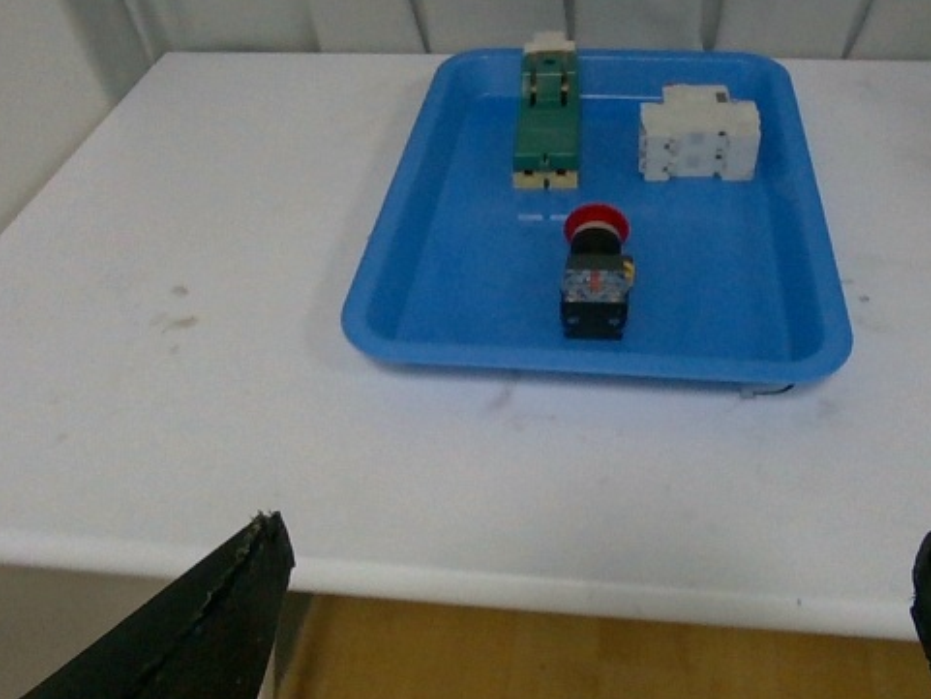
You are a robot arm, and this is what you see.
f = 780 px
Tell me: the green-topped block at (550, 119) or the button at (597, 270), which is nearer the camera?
the button
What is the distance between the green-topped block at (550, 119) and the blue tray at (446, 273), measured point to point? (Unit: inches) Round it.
~6 in
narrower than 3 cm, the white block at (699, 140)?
nope
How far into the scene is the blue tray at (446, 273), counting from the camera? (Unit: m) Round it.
It's roughly 0.47 m from the lens.
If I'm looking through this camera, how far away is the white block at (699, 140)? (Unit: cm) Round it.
The white block at (699, 140) sits about 50 cm away.
